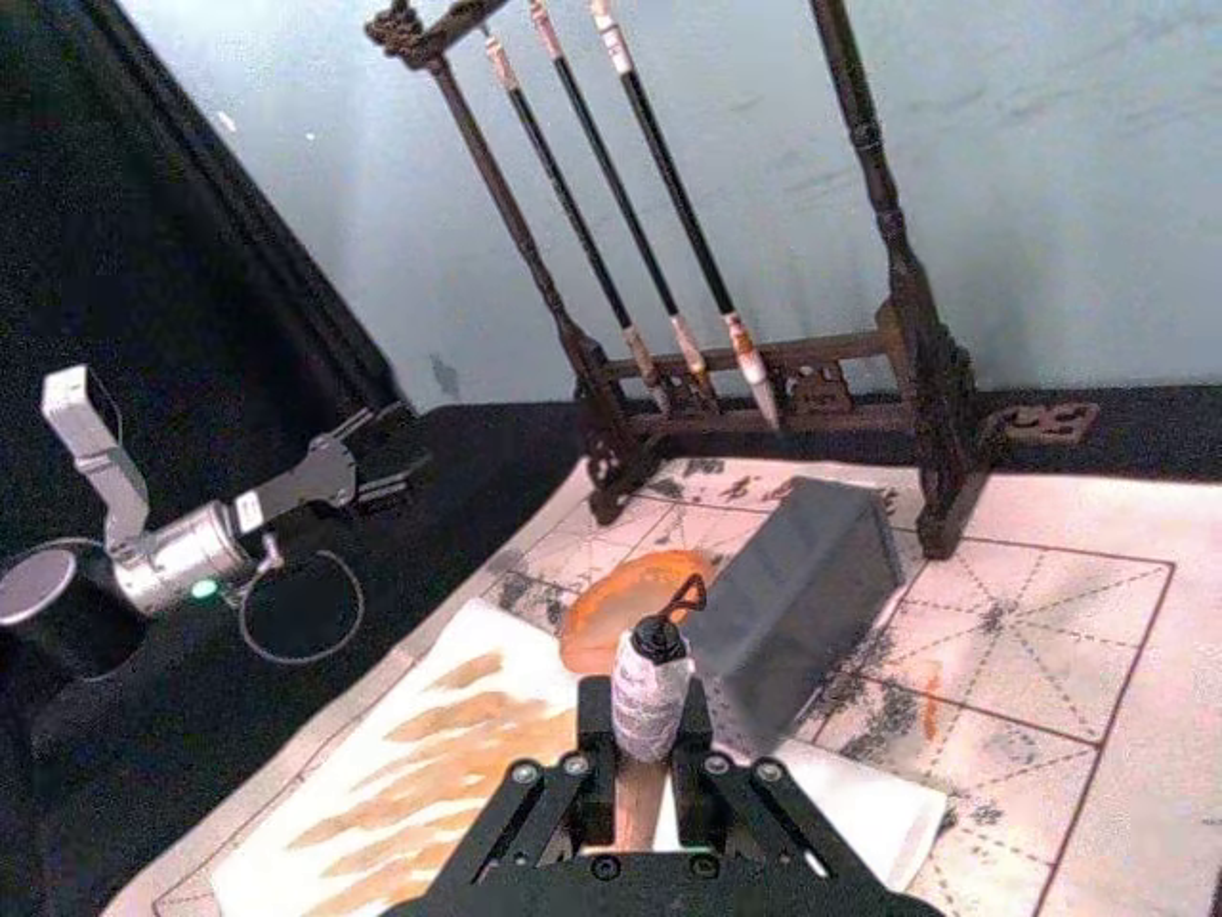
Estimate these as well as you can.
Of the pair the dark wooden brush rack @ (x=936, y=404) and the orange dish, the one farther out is the orange dish.
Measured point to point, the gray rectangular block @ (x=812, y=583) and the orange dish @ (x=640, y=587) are 153 millimeters apart.
